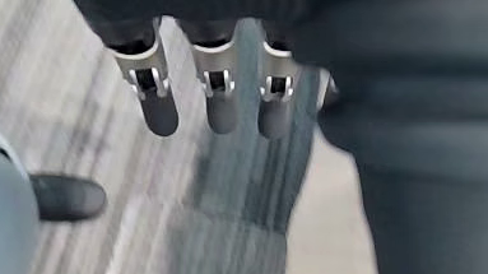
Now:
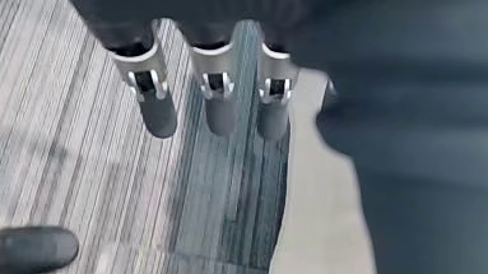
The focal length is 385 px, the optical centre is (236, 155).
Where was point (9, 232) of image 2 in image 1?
[43, 177]
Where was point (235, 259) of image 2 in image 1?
[259, 221]
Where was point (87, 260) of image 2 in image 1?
[114, 210]
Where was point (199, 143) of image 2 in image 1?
hidden
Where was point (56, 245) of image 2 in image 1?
[85, 193]
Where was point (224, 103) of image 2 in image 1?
on the gripper
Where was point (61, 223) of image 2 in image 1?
[91, 174]
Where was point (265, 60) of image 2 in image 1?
on the gripper
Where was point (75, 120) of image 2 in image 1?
[108, 75]
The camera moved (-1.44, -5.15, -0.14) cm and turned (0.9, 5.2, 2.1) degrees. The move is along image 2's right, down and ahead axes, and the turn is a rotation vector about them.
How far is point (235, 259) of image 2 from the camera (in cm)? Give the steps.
In image 1: (259, 221)
Lens distortion: small
Without the rotation = (259, 221) rotated by (-0.9, -5.2, -2.1) degrees = (227, 227)
Disparity in y = 227 - 259 = -32 px
Pixels from centre = 227 - 155 = 72 px
Depth = (focal length * move down - pixels from centre * move ahead) / disparity = (385 * (-5.15) - 72 * (-0.14)) / (-32) = (-1982.75 - (-10.08)) / (-32) = -1972.67 / (-32) = 61.6 cm
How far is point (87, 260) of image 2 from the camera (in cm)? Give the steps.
In image 1: (114, 210)
Lens distortion: small
Without the rotation = (114, 210) rotated by (-0.9, -5.2, -2.1) degrees = (76, 223)
Disparity in y = 223 - 260 = -37 px
Pixels from centre = 223 - 155 = 68 px
Depth = (focal length * move down - pixels from centre * move ahead) / disparity = (385 * (-5.15) - 68 * (-0.14)) / (-37) = (-1982.75 - (-9.52)) / (-37) = -1973.23 / (-37) = 53.3 cm
